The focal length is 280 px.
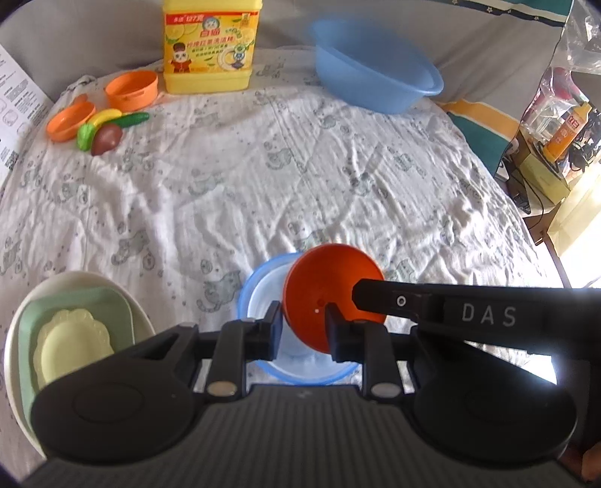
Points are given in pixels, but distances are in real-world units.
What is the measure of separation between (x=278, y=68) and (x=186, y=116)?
216 millimetres

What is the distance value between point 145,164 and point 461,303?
1.133 ft

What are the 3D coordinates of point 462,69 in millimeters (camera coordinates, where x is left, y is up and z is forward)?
(-409, 440, 529)

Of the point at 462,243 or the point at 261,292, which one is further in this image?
the point at 462,243

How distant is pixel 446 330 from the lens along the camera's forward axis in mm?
81

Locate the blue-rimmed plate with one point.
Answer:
[259,293]

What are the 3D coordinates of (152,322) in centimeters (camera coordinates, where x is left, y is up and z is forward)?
(12.9, -7.0, 20.8)

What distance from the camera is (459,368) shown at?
6.3cm

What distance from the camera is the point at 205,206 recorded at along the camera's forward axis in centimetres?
28.3

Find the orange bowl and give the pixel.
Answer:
[331,297]

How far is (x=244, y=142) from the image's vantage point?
0.35 metres

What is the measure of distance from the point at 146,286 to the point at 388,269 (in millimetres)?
243

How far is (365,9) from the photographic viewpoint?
1.439ft

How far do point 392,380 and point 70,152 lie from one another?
1.470 ft

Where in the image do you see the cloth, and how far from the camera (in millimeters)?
[263,180], 320 millimeters

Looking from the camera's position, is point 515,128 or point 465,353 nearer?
point 465,353

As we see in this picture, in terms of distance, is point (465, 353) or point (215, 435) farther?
point (465, 353)

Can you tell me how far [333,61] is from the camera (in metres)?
0.39

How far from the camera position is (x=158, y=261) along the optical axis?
0.24 m

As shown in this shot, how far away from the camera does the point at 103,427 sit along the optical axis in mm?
38

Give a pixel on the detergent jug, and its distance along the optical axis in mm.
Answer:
[209,45], 326 mm
